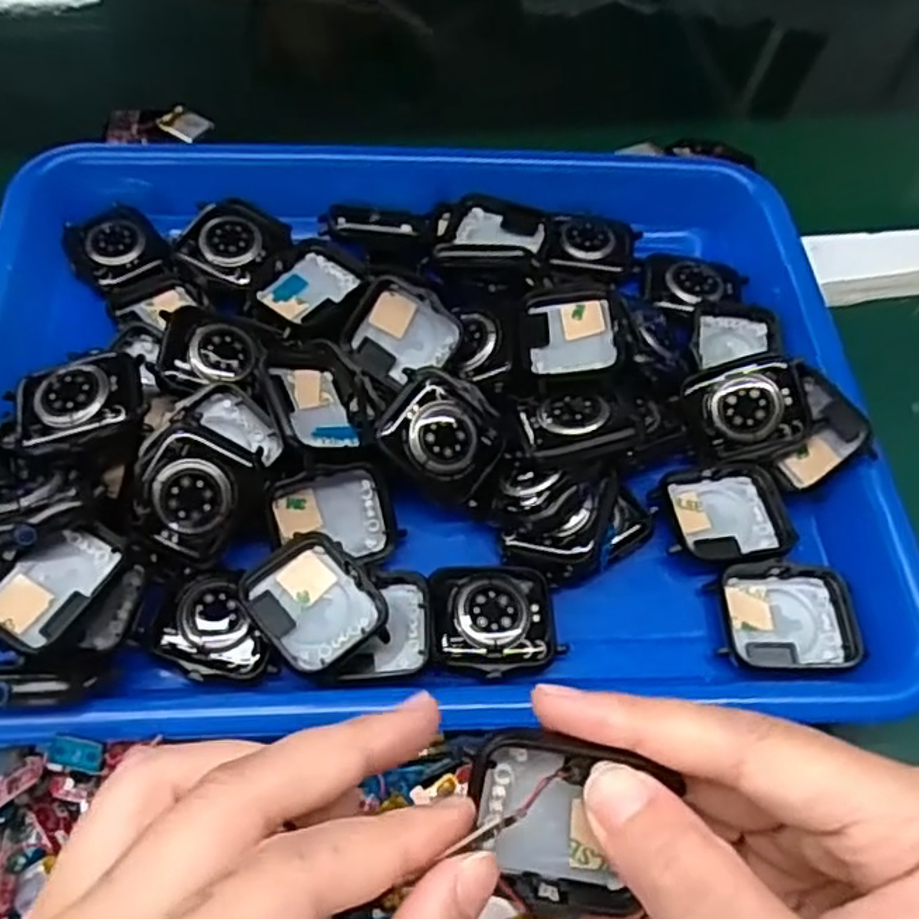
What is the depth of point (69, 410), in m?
0.265
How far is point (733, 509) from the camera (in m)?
0.287
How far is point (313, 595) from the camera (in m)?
0.257
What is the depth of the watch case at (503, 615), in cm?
26.8
